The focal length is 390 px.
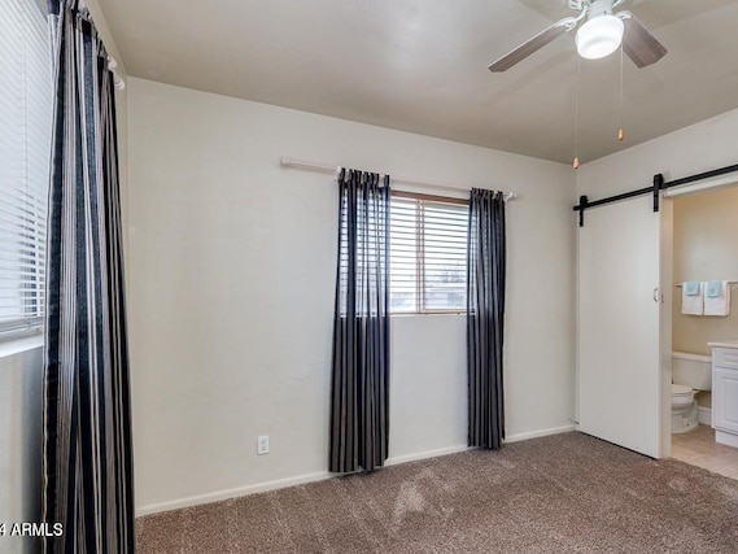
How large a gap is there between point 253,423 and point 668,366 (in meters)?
3.18

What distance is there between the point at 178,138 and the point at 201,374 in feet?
4.80

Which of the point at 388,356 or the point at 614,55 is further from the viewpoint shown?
the point at 388,356

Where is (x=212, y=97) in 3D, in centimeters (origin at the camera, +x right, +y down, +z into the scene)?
(-99, -114, 251)

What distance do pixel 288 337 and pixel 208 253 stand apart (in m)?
0.75

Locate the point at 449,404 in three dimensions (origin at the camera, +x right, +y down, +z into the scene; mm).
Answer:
(661, 1039, 3148)

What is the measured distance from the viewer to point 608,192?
3.43 m

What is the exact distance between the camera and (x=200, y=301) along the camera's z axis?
2459 mm

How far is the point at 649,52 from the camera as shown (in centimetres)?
150

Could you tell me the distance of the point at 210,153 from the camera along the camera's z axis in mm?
2501

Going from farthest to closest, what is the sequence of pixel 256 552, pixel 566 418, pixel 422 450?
pixel 566 418, pixel 422 450, pixel 256 552

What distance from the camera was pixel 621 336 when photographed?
326 centimetres

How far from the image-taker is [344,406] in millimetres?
2702

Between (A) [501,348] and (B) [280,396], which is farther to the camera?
(A) [501,348]

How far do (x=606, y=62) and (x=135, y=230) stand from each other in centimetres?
281

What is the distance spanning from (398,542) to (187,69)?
2.84 meters

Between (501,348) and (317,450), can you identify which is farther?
(501,348)

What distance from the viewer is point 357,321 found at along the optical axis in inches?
108

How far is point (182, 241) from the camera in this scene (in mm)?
2430

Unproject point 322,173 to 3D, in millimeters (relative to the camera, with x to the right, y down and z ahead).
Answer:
(-326, -733, 2759)

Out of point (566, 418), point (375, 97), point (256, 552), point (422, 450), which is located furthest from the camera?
point (566, 418)

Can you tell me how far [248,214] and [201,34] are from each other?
39.9 inches

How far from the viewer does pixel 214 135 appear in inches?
98.9
